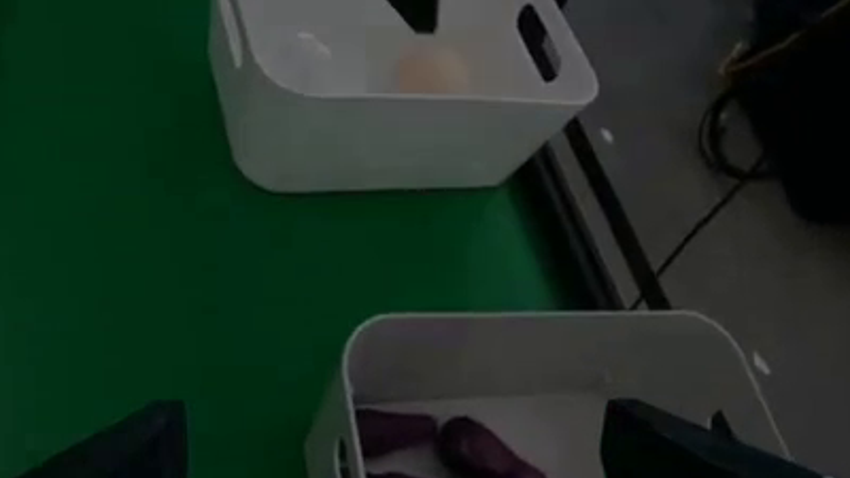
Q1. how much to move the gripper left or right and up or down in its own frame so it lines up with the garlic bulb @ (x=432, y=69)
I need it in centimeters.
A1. Right by 5.0 centimeters; up by 4.5 centimeters

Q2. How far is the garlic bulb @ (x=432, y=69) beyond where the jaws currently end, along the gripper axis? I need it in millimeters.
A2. About 378 millimeters

